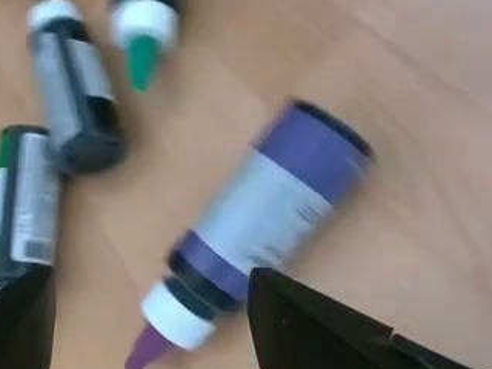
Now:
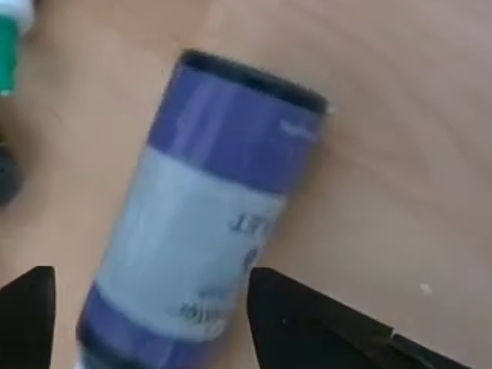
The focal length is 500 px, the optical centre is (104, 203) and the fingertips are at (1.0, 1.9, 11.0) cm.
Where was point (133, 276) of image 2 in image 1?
[224, 228]
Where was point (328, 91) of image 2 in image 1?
[376, 148]
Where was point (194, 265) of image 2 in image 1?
[267, 230]
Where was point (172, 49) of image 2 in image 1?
[275, 95]
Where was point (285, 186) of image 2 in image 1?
[335, 198]
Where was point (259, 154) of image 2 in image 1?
[328, 172]
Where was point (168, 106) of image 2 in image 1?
[277, 128]
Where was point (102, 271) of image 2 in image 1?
[198, 222]
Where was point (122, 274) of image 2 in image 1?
[217, 225]
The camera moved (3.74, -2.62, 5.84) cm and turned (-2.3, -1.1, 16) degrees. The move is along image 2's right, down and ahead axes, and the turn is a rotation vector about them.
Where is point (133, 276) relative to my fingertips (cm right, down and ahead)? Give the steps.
Same point in image 1: (224, 228)
Lens distortion: small
Without the rotation = (224, 228) rotated by (2.3, 1.1, -16) degrees = (234, 173)
Parallax in y = 173 - 276 = -103 px
Pixels from centre = 173 - 203 = -30 px
Depth = (focal length · move down - pixels from centre · move ahead) / parallax = (500 · (-2.62) - (-30) · 5.84) / (-103) = (-1310 - (-175.2)) / (-103) = -1134.8 / (-103) = 11.0 cm
Right of the camera = (x - centre x) · depth / focal length = (133 - 104) · 11.0 / 500 = 0.6 cm
Down from the camera = (y - centre y) · depth / focal length = (276 - 203) · 11.0 / 500 = 1.6 cm
Offset = (right, down, depth) - fingertips = (0.6, 1.6, 11.0) - (1.0, 1.9, 11.0) = (-0.4, -0.3, 0.0) cm
Would the fingertips close on that exact spot? yes
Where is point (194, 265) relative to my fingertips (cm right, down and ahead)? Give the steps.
Same point in image 1: (267, 230)
Lens distortion: small
Without the rotation = (267, 230) rotated by (2.3, 1.1, -16) degrees = (276, 163)
Parallax in y = 163 - 265 = -102 px
Pixels from centre = 163 - 203 = -40 px
Depth = (focal length · move down - pixels from centre · move ahead) / parallax = (500 · (-2.62) - (-40) · 5.84) / (-102) = (-1310 - (-233.6)) / (-102) = -1076.4 / (-102) = 10.6 cm
Right of the camera = (x - centre x) · depth / focal length = (194 - 104) · 10.6 / 500 = 1.9 cm
Down from the camera = (y - centre y) · depth / focal length = (265 - 203) · 10.6 / 500 = 1.3 cm
Offset = (right, down, depth) - fingertips = (1.9, 1.3, 10.6) - (1.0, 1.9, 11.0) = (0.9, -0.6, -0.4) cm
Would the fingertips close on that exact spot? yes
